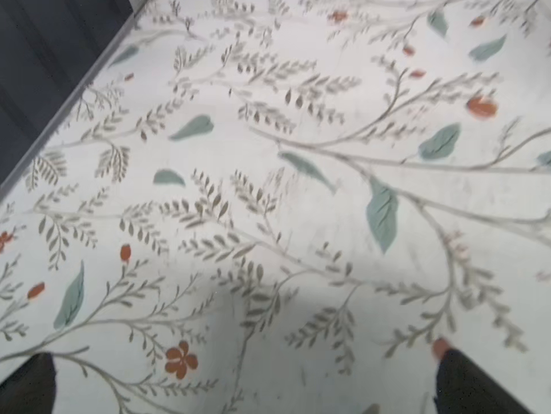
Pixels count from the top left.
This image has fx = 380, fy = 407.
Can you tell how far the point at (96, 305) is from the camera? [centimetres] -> 19.2 centimeters
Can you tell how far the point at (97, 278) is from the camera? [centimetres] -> 20.0 centimeters
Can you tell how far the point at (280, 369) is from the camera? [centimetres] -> 16.7 centimeters
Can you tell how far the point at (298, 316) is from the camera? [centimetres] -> 17.7 centimeters
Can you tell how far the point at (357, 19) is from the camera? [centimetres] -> 28.4 centimeters
